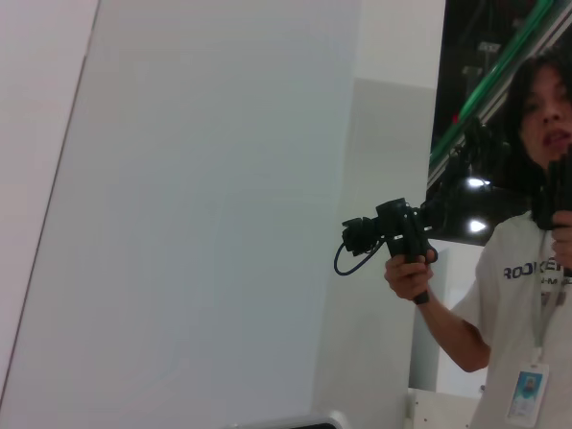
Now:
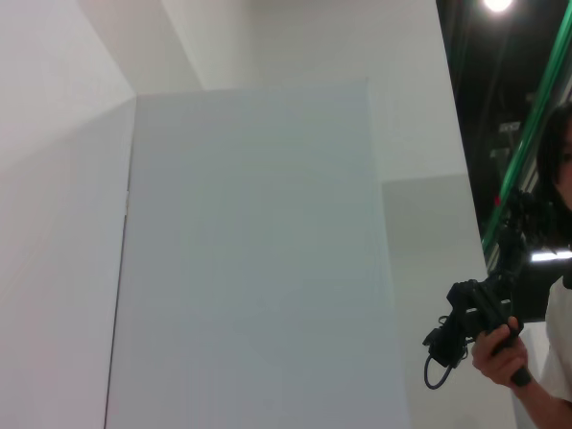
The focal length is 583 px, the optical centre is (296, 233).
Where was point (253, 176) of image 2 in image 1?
[227, 48]
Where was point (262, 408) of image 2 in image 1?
[190, 279]
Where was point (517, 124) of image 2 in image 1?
[497, 46]
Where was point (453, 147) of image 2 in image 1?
[430, 59]
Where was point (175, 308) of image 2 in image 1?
[121, 166]
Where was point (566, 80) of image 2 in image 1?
[557, 15]
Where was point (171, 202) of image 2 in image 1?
[136, 54]
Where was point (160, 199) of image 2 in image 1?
[125, 48]
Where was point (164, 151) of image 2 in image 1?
out of view
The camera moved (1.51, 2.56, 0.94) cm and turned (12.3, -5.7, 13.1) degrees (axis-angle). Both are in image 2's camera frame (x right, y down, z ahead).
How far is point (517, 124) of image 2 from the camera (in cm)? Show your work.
Same point in image 1: (497, 46)
Lens distortion: small
Corrected for the turn = (497, 46) rotated by (-12.3, 5.7, -13.1) degrees = (518, 126)
Parallax in y = 126 - 124 = 2 px, too small to triangulate
Depth: about 396.5 cm
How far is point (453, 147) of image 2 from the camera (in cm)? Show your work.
Same point in image 1: (430, 59)
Lens distortion: small
Corrected for the turn = (430, 59) rotated by (-12.3, 5.7, -13.1) degrees = (456, 154)
Parallax in y = 154 - 147 = 7 px, too small to triangulate
Depth: about 193.4 cm
